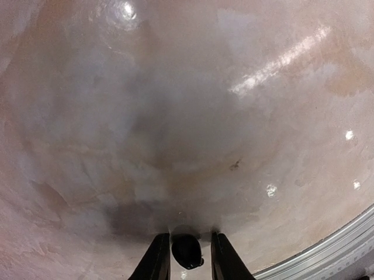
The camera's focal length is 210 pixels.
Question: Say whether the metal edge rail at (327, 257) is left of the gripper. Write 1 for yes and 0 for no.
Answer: 0

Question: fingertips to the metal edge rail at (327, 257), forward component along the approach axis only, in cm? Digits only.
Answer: 1.1

